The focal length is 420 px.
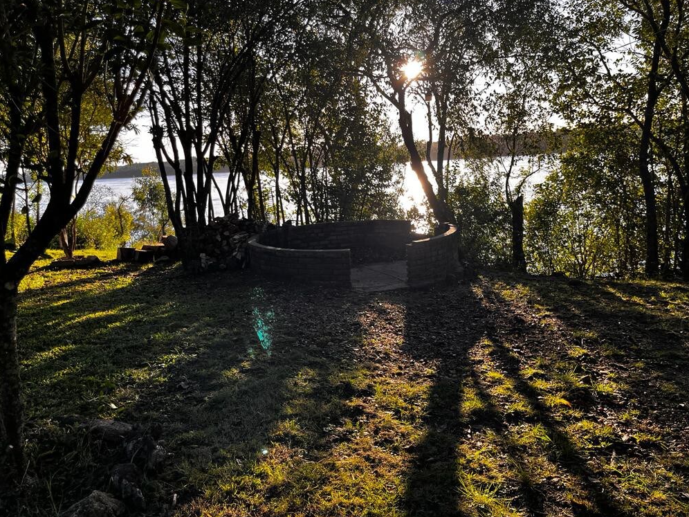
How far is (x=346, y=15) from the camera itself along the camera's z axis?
392 inches

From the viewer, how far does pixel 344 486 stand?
294 centimetres

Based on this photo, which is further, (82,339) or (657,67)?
(657,67)

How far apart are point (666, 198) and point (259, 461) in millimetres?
18127

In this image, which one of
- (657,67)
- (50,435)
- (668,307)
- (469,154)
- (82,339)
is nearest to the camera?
(50,435)

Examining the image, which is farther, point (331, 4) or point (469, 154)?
point (469, 154)

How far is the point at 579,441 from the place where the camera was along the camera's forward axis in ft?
11.2

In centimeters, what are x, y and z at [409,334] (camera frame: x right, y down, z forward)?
(92, 108, 594)

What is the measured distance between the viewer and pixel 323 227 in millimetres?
10847

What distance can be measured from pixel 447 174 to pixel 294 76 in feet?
28.7

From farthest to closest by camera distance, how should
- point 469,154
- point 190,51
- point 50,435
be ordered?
1. point 469,154
2. point 190,51
3. point 50,435

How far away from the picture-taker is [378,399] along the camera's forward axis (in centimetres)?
413

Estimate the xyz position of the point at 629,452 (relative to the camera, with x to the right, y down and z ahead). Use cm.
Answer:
(221, 150, 327)

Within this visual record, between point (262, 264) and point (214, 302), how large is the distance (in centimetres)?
171

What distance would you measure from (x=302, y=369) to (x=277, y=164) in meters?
12.0

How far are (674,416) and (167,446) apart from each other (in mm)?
4272

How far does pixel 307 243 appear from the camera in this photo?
10625 mm

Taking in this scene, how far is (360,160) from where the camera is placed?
1481cm

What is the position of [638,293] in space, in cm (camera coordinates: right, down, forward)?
(509, 60, 731)

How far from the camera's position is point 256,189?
66.8 feet

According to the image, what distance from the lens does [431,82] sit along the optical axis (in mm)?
10796

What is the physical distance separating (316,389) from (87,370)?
2494mm
